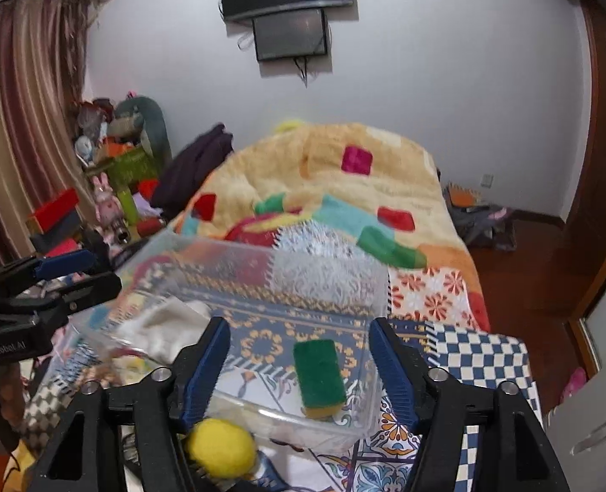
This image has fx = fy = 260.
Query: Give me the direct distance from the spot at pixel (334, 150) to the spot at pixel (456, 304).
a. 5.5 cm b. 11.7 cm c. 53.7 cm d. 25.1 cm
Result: c. 53.7 cm
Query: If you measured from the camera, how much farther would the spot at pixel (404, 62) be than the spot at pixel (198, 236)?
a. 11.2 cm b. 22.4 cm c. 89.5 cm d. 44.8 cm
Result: d. 44.8 cm
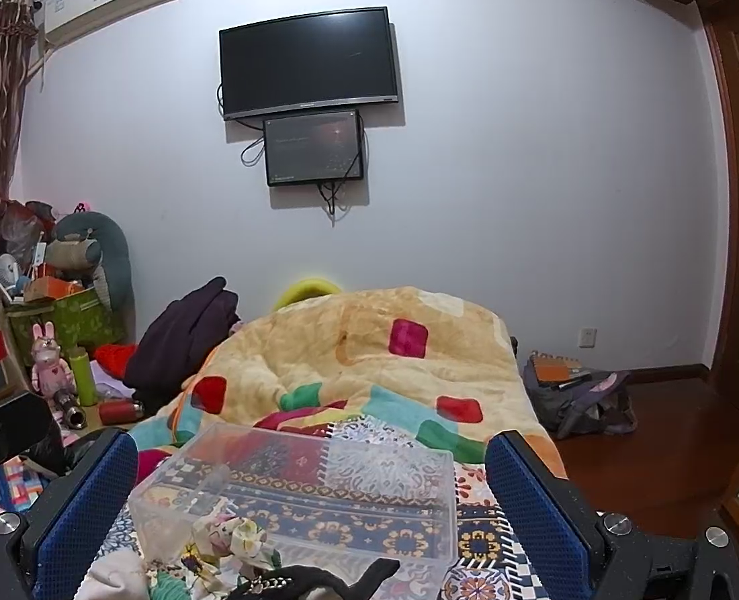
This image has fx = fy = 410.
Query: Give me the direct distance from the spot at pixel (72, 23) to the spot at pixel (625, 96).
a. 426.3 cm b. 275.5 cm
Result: b. 275.5 cm
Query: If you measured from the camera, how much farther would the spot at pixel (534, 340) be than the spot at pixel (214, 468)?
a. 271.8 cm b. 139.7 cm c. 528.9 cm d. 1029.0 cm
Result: b. 139.7 cm
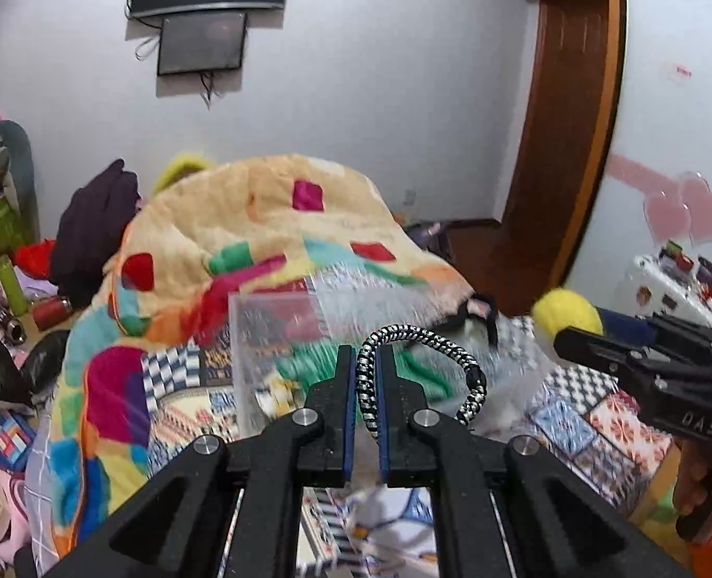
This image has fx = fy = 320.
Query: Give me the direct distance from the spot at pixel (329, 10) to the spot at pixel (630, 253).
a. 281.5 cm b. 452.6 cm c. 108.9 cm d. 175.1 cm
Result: d. 175.1 cm
